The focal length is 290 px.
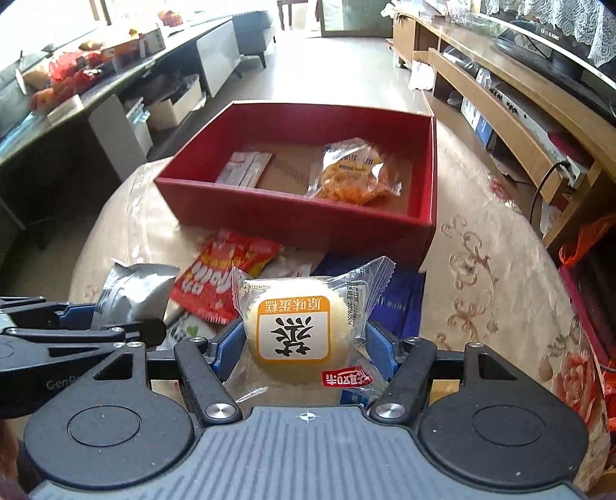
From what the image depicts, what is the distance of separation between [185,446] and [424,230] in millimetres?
204

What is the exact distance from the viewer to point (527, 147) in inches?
13.31

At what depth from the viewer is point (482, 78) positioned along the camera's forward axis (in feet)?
1.475

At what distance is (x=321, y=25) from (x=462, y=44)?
83.19 inches

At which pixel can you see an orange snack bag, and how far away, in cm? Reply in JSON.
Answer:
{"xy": [352, 172], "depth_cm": 29.1}

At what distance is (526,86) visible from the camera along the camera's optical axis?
0.294 metres

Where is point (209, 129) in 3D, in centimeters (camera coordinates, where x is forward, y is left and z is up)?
(32.8, 12.7, 17.0)

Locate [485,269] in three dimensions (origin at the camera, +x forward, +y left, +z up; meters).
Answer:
(0.248, -0.177, -0.008)

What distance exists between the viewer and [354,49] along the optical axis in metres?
1.623

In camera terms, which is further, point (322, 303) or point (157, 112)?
point (157, 112)

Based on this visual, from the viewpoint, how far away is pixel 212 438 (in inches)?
1.85

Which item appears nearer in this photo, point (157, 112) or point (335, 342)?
point (335, 342)

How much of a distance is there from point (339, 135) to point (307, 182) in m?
0.083

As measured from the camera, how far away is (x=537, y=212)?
1.559ft

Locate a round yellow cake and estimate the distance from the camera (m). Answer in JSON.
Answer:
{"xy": [292, 331], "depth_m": 0.117}

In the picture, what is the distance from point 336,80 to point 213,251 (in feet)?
4.329

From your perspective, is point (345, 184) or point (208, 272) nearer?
point (208, 272)

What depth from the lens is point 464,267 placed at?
0.252 meters

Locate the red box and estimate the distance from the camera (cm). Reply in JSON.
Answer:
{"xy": [296, 215], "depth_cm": 24.1}

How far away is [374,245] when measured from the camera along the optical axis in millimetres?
238
